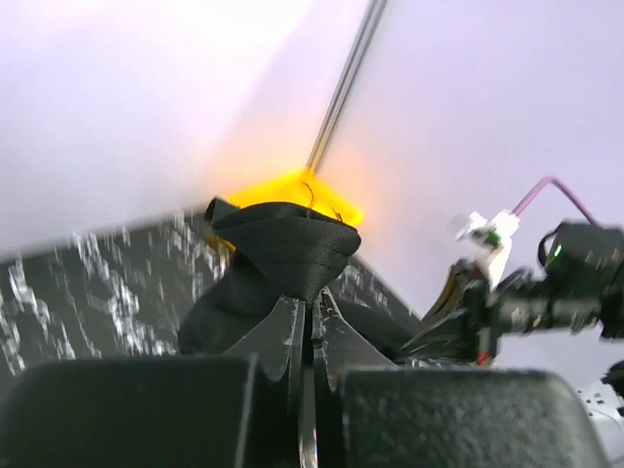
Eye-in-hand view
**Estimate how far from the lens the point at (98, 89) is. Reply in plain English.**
65.6 cm, roughly.

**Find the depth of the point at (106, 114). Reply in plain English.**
About 69.4 cm.

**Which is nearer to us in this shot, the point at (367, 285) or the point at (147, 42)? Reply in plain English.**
Closer: the point at (147, 42)

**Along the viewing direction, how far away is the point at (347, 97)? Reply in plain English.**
106.6 cm, roughly.

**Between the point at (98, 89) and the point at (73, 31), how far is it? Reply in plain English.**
Around 9.7 cm, point to point.

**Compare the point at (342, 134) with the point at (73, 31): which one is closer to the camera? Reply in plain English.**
The point at (73, 31), I think.

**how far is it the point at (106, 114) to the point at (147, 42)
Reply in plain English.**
Just about 14.5 cm.

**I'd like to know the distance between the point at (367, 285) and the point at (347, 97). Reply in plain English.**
About 50.4 cm apart.

